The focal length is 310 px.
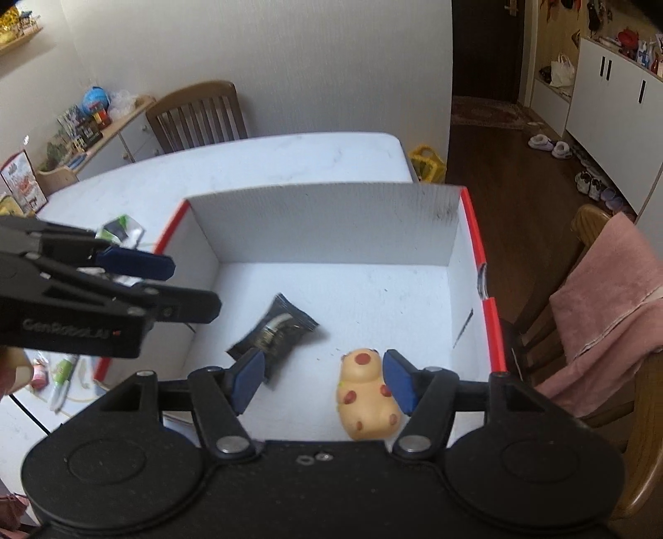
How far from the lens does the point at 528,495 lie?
0.118 ft

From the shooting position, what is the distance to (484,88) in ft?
6.87

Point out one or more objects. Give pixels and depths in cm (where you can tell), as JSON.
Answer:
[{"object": "pink towel", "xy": [613, 299]}, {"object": "yellow spotted toy animal", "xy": [367, 394], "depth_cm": 20.6}, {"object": "black snack packet", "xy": [274, 332], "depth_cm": 26.5}]

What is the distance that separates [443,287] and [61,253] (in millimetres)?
328

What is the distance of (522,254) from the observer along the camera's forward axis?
1191 mm

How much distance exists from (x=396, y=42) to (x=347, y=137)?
73.5cm

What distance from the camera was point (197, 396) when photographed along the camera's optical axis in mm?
74

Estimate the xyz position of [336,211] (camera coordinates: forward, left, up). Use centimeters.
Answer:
(28.3, -1.0, 6.8)

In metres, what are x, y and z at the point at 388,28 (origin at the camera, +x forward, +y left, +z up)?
(0.813, -0.225, 0.922)

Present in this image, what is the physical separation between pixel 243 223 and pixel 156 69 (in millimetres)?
1236

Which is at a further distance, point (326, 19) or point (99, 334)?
point (326, 19)

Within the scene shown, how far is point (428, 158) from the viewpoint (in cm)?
121.8

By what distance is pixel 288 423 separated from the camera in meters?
0.24

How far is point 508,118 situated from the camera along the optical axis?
1968 mm

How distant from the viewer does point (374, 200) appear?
26.6 centimetres

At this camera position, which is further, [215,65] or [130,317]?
[215,65]

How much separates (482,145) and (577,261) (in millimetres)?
1764

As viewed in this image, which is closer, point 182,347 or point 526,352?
point 182,347
